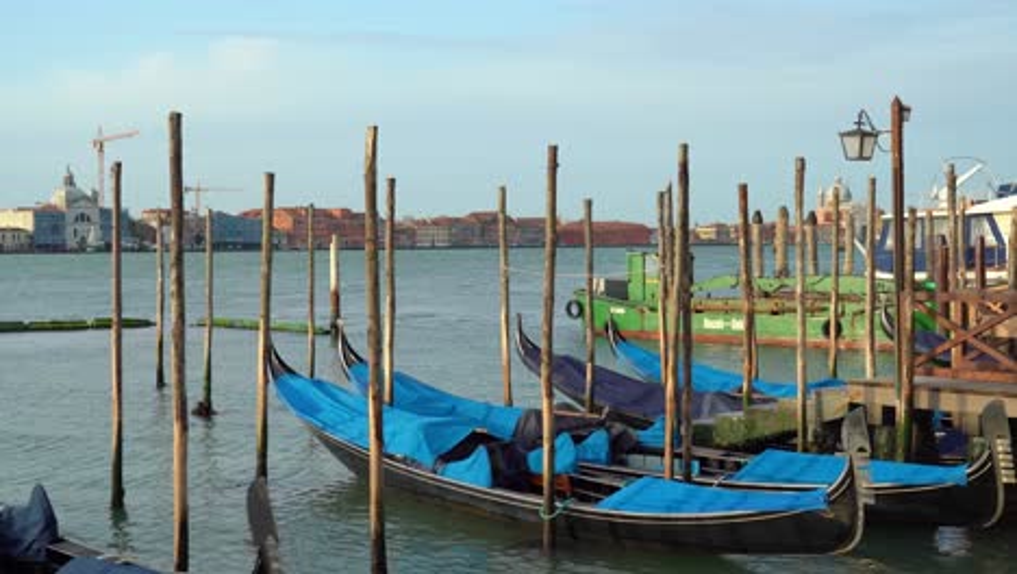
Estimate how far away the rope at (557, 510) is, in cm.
958.6
